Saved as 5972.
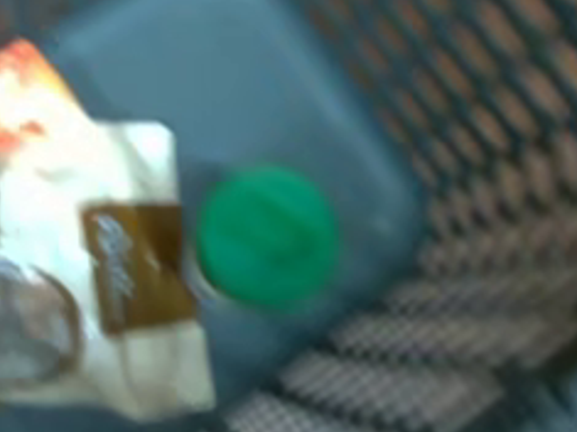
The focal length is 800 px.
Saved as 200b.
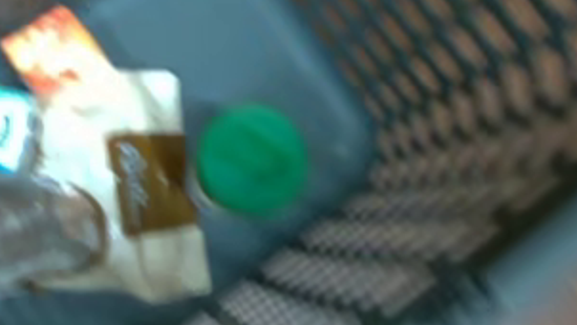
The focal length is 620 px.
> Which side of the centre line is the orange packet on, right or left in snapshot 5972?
Left.
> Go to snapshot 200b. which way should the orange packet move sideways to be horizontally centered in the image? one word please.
Right.
